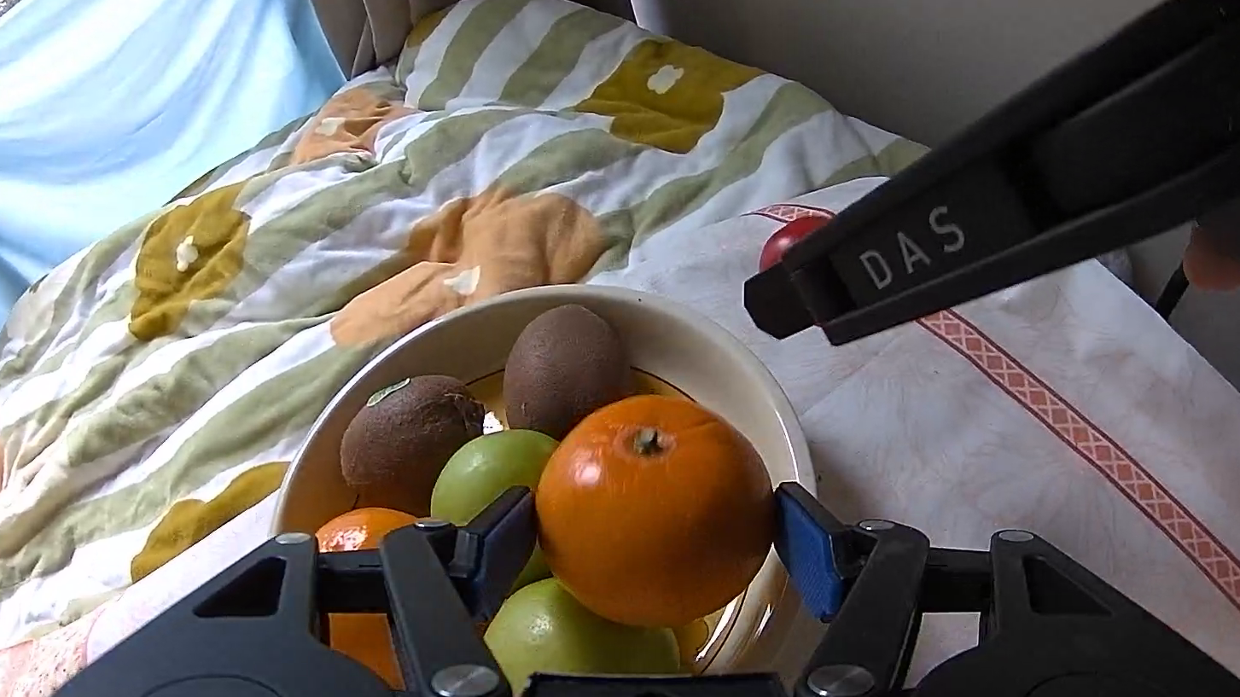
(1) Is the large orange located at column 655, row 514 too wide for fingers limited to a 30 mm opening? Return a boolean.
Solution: true
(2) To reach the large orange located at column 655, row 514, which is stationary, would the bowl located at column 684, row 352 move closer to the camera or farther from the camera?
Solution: closer
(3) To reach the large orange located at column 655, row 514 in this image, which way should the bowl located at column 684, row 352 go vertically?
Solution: down
